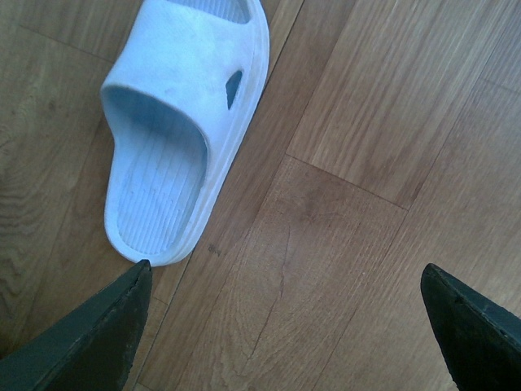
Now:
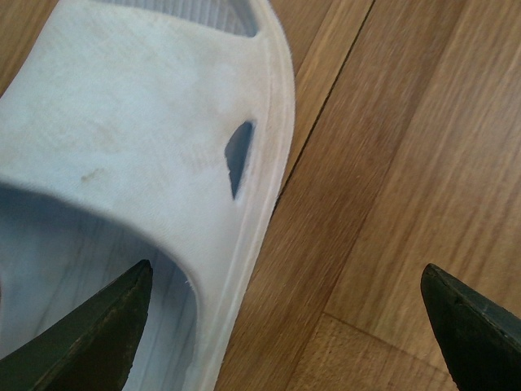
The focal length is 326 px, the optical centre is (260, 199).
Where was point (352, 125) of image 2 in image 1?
[301, 52]
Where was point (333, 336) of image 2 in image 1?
[290, 165]
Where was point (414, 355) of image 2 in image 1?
[331, 173]
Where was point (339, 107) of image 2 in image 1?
[294, 41]
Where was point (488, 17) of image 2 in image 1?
out of view
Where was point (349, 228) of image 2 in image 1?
[299, 109]
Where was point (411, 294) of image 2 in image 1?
[330, 142]
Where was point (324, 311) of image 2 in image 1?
[286, 153]
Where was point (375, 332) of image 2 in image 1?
[312, 163]
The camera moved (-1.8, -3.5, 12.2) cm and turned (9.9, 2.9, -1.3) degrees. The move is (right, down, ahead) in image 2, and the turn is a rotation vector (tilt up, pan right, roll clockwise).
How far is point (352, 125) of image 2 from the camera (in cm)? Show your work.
Same point in image 1: (301, 52)
Lens distortion: small
Corrected for the turn = (301, 52) rotated by (-9.9, -2.9, 1.3) degrees = (285, 117)
Disparity in x = 285 - 352 = -67 px
Pixels from centre = 285 - 260 = 25 px
Depth = (focal length · move right - pixels from centre · move ahead) / disparity = (326 · (-1.8) - 25 · 12.2) / (-67) = (-586.8 - 305) / (-67) = -891.8 / (-67) = 13.3 cm
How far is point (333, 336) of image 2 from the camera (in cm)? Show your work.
Same point in image 1: (290, 165)
Lens distortion: small
Corrected for the turn = (290, 165) rotated by (-9.9, -2.9, 1.3) degrees = (273, 222)
Disparity in y = 222 - 336 = -114 px
Pixels from centre = 222 - 199 = 23 px
Depth = (focal length · move down - pixels from centre · move ahead) / disparity = (326 · (-3.5) - 23 · 12.2) / (-114) = (-1141 - 280.6) / (-114) = -1421.6 / (-114) = 12.5 cm
